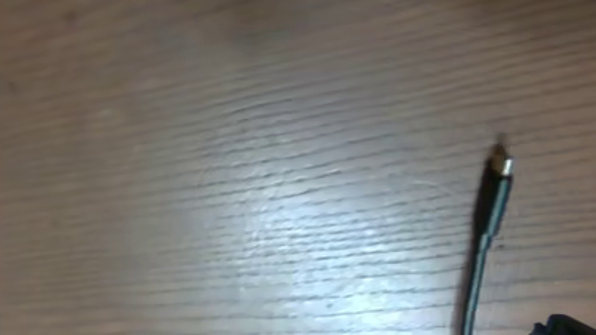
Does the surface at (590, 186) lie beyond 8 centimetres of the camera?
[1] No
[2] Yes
2
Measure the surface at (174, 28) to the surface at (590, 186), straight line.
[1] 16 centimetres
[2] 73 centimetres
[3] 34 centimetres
1
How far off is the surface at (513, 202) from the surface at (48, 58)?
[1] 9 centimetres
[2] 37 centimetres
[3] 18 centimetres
3
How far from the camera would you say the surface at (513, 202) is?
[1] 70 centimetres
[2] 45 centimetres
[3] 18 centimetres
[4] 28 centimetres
3
